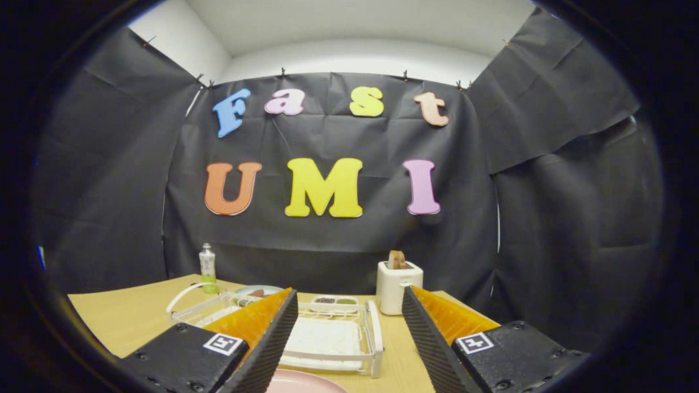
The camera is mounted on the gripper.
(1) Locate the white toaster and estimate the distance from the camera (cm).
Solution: x=398, y=286, 53 cm
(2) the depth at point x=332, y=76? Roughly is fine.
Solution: Somewhere near 111 cm.
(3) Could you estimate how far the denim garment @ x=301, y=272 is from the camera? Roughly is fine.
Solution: I can't tell, because I don't see any denim garment.
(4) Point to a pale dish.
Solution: x=256, y=291
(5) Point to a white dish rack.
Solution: x=335, y=345
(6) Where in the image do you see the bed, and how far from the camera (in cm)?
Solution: I can't find the bed in this picture.
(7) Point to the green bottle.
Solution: x=207, y=269
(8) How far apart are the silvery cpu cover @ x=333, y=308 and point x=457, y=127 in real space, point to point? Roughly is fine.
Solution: I can't find the silvery cpu cover in this picture.
